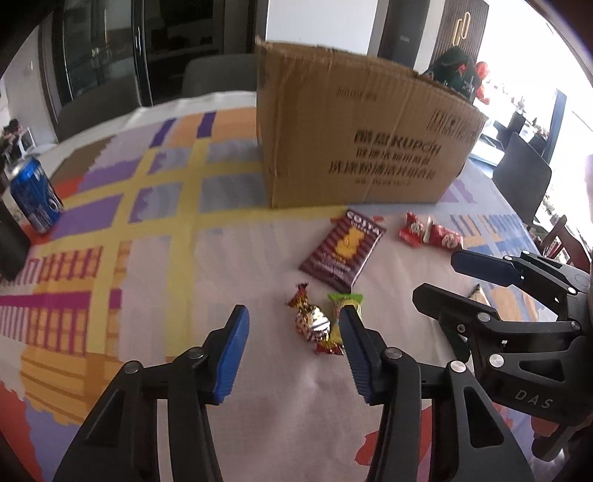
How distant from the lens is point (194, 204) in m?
0.22

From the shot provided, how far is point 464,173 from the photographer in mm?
347

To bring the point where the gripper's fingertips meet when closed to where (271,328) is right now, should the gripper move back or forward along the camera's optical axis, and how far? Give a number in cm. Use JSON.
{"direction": "forward", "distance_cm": 2.7}

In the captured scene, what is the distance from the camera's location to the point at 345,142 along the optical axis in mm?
169

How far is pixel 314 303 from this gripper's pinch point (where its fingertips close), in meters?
0.04

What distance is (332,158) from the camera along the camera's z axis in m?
0.18

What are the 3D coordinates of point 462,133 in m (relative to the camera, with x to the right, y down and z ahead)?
(0.173, -0.122, 0.162)

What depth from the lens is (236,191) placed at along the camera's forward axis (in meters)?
0.24

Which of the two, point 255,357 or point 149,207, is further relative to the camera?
point 149,207

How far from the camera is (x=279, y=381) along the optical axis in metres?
0.14

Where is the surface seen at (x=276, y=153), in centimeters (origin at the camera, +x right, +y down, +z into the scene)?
(-1.4, -7.8, 16.7)

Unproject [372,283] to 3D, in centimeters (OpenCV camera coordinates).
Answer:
(6.7, 2.7, 18.7)

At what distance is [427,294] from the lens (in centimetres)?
10.9

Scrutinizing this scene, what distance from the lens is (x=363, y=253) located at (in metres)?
0.19

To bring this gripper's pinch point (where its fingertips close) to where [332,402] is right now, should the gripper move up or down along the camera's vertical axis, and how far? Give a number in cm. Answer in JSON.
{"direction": "down", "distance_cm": 6.7}

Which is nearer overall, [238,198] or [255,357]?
[255,357]

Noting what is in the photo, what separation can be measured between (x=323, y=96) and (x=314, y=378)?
195mm

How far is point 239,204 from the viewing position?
226 mm

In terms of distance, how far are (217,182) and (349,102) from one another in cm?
17.1

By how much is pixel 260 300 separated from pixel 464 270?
159 millimetres

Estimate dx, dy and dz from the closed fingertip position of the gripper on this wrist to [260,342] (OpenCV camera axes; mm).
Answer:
(-23, 29, 20)

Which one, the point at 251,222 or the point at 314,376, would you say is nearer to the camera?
the point at 314,376

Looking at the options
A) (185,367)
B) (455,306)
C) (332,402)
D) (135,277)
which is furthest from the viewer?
(135,277)

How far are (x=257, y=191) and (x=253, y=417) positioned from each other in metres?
0.21

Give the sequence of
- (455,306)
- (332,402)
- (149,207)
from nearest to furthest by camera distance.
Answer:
1. (455,306)
2. (332,402)
3. (149,207)

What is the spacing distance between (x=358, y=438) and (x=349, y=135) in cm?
22.8

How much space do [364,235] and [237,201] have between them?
0.13 meters
